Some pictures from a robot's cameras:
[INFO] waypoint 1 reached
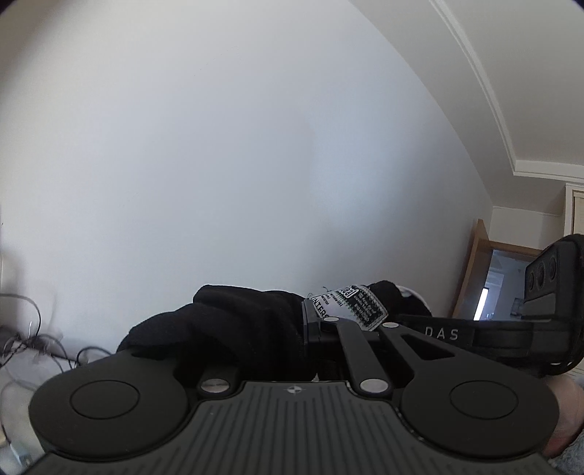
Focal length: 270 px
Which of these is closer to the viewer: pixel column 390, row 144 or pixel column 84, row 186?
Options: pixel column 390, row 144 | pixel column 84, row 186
pixel column 84, row 186
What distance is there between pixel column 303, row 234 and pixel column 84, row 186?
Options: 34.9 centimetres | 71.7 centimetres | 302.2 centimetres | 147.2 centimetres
71.7 centimetres
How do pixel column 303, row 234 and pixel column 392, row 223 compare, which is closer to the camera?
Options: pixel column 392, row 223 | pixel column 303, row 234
pixel column 303, row 234
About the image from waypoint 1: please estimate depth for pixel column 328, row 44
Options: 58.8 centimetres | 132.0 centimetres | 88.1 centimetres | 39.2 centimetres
88.1 centimetres
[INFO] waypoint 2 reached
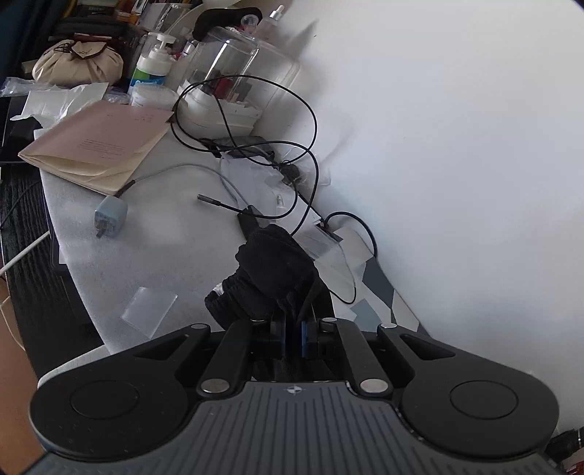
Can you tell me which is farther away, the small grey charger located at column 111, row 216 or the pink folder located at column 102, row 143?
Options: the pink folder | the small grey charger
the pink folder
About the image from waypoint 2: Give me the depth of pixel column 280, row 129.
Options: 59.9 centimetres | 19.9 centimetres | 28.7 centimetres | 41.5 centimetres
59.9 centimetres
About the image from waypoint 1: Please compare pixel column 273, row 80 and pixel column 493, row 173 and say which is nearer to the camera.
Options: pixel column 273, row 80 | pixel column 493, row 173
pixel column 273, row 80
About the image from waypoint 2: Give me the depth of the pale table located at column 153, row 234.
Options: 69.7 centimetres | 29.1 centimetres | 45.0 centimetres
29.1 centimetres
